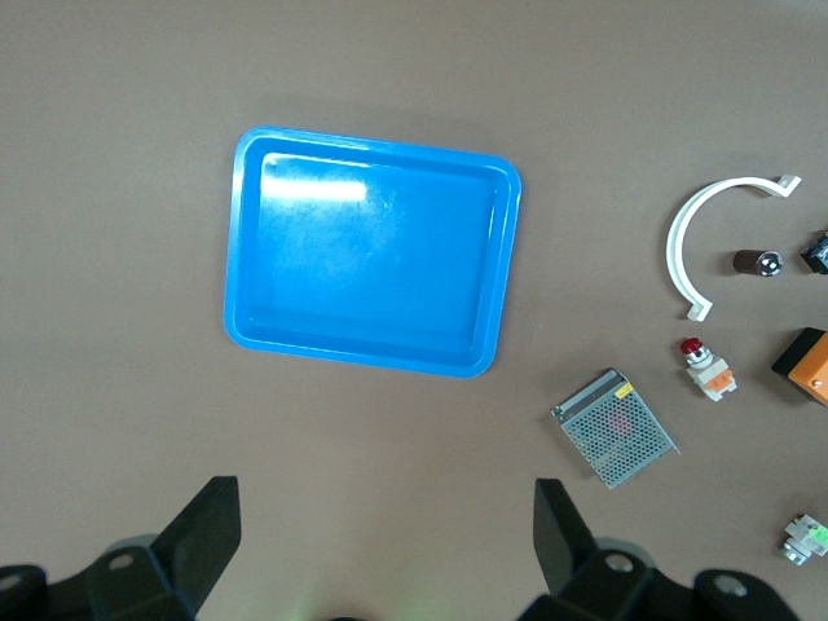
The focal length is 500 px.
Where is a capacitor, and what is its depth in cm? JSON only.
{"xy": [757, 263], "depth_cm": 57.0}
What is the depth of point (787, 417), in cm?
64.8
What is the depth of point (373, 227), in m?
0.61
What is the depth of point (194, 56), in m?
0.59
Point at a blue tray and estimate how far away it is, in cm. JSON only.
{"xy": [375, 140], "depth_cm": 59.9}
